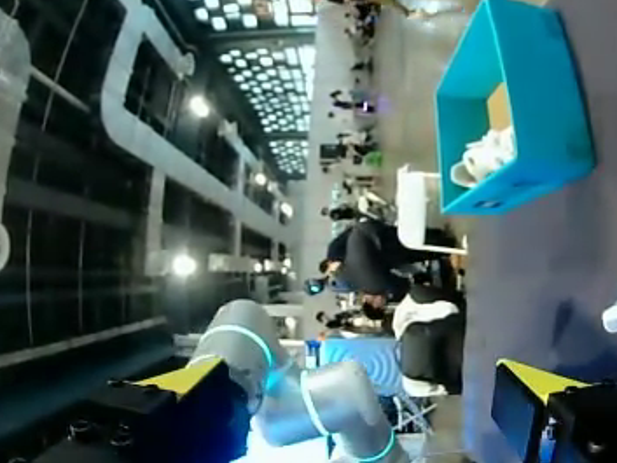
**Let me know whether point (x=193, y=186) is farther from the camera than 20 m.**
no

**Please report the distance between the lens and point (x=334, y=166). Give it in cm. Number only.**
730.9

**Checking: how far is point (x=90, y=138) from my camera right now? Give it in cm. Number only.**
474.3

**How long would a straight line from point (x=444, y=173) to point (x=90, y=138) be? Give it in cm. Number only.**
553.5

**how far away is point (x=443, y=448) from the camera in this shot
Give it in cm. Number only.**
312.5

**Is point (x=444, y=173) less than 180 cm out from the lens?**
yes

